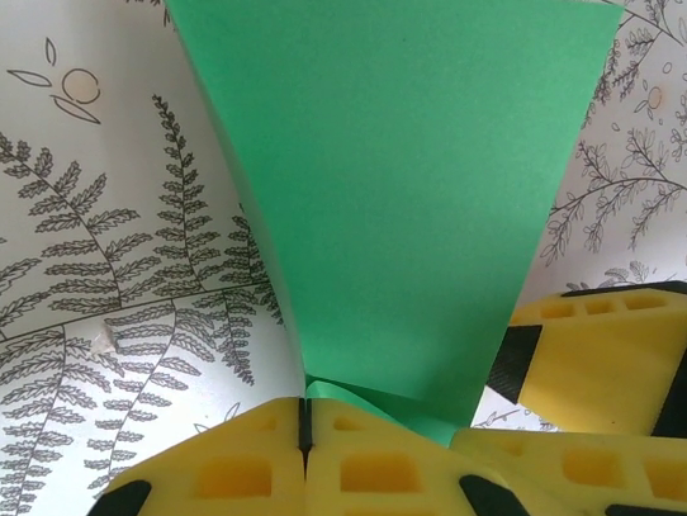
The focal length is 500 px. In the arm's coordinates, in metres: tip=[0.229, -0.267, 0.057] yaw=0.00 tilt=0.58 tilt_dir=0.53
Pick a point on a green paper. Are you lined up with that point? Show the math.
Green paper: at (397, 121)
Where the gripper would land: (223, 348)
Gap right in the picture ≈ 0.020 m
Gap up in the picture ≈ 0.056 m
Picture right, in the arm's axes = (cos(yaw), sin(yaw)) = (cos(0.00), sin(0.00)) = (1.000, 0.000)
Picture up, in the arm's axes = (-sin(yaw), cos(yaw)) = (0.000, 1.000)
Move = gap right · picture right + gap up · picture up = 0.020 · (1.000, 0.000) + 0.056 · (0.000, 1.000) = (0.020, 0.056) m
Target = tip + move = (0.229, -0.267) + (0.020, 0.056) = (0.249, -0.211) m
Distance to move = √(0.020² + 0.056²) = 0.059 m
Lined up (within 0.02 m)? 0.059 ≥ 0.02, so no
